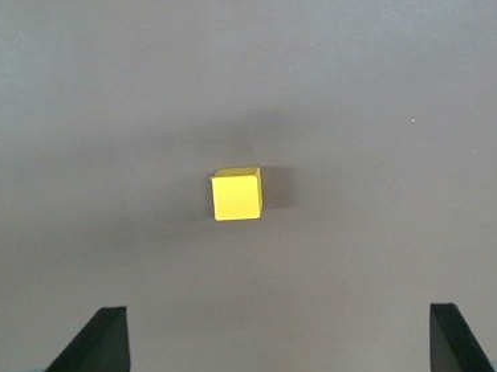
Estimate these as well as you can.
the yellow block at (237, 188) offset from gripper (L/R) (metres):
left by 0.07
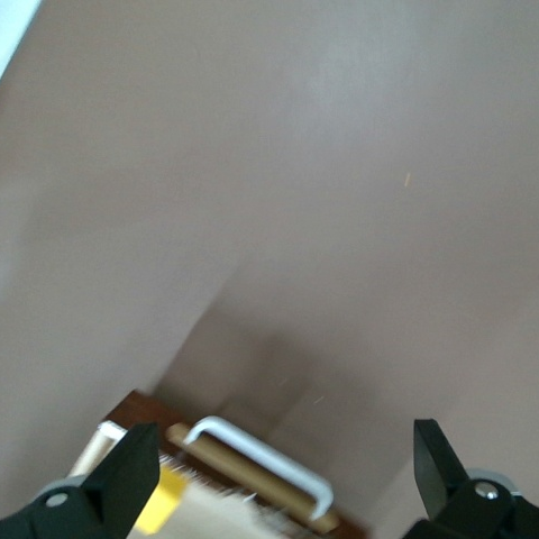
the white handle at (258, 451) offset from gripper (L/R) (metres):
left by 0.05
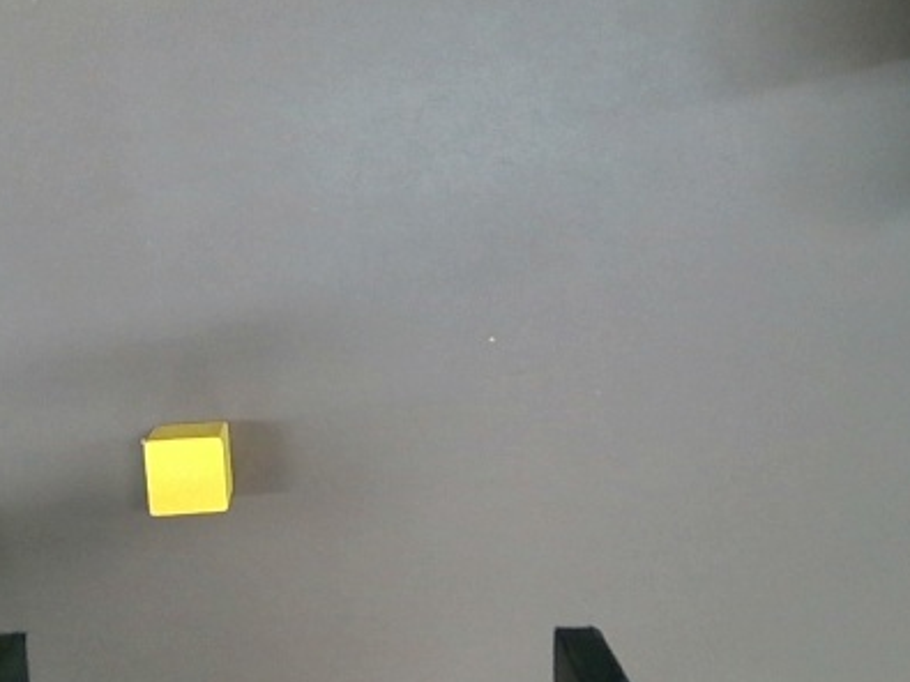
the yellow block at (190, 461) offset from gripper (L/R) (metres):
left by 0.09
